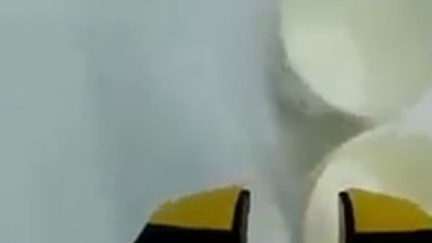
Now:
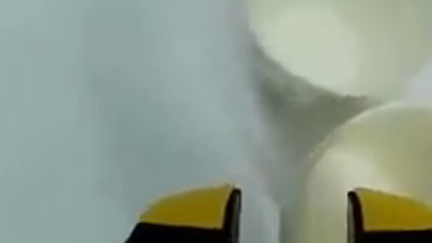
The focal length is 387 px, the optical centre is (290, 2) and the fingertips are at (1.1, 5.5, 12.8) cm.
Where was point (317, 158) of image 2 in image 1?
[321, 170]
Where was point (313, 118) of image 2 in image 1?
[320, 132]
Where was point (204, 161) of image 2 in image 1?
[213, 162]
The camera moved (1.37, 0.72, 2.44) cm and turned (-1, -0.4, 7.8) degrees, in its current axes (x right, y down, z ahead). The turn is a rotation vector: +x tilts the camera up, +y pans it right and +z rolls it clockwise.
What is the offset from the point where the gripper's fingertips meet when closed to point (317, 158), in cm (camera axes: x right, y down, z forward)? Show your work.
In image 1: (321, 170)
Lens distortion: too large to triangulate
Depth ≈ 12.3 cm
Right of the camera ≈ 0.9 cm
Down from the camera ≈ 5.2 cm
Offset = (right, down, depth) - fingertips = (0.9, 5.2, 12.3) - (1.1, 5.5, 12.8) = (-0.2, -0.3, -0.5) cm
Between the fingers? yes
